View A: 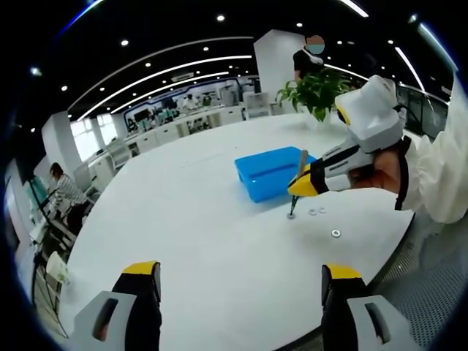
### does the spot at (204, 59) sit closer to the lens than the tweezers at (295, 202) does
nope

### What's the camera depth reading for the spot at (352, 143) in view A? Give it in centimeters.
16.6 centimeters

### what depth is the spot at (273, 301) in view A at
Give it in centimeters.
14.8 centimeters

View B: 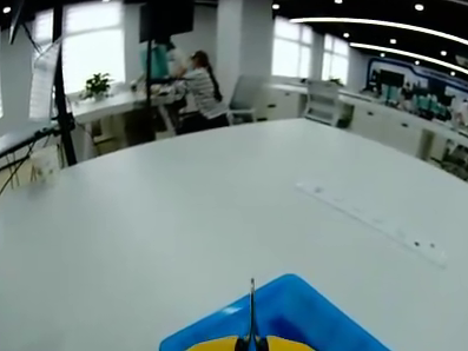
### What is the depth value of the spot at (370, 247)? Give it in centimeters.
29.0 centimeters

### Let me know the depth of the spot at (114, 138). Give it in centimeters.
318.1 centimeters

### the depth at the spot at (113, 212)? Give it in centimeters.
36.0 centimeters

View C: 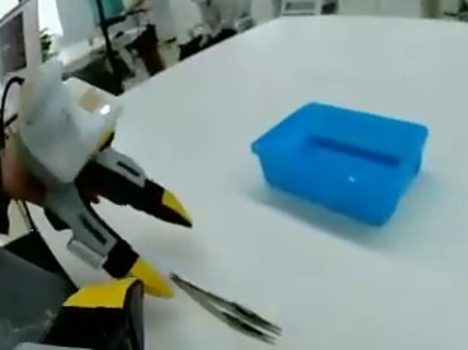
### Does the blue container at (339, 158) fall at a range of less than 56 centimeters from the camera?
yep

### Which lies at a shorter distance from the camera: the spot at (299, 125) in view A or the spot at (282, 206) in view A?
the spot at (282, 206) in view A

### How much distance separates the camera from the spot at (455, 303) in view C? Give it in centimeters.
19.3 centimeters

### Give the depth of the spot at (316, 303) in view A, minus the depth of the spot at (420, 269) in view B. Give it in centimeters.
-11.2 centimeters

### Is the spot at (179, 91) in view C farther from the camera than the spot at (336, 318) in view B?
yep

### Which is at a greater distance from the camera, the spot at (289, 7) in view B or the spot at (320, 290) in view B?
the spot at (289, 7) in view B

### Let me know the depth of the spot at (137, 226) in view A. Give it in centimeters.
29.8 centimeters

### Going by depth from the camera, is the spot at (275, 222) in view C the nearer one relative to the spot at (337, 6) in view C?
yep

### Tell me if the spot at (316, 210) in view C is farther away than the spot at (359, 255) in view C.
yep

